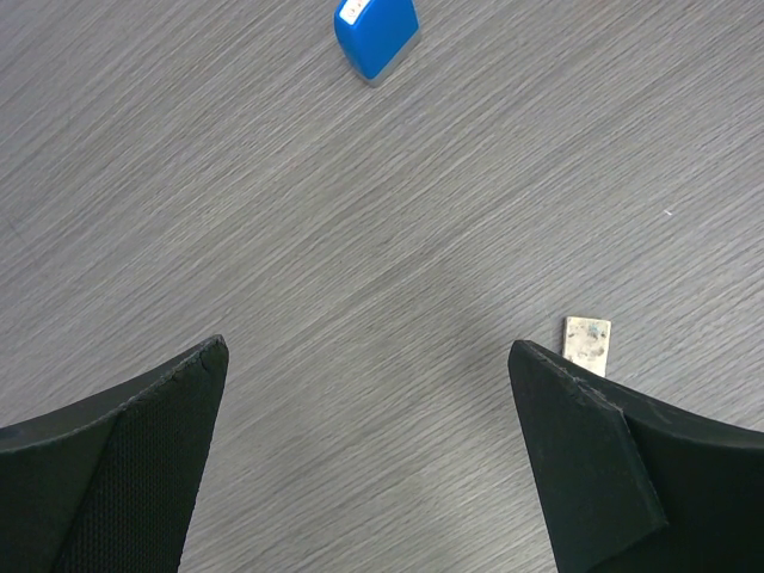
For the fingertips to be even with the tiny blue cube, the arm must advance 0.181 m.
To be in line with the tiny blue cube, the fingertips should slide 0.002 m to the right.
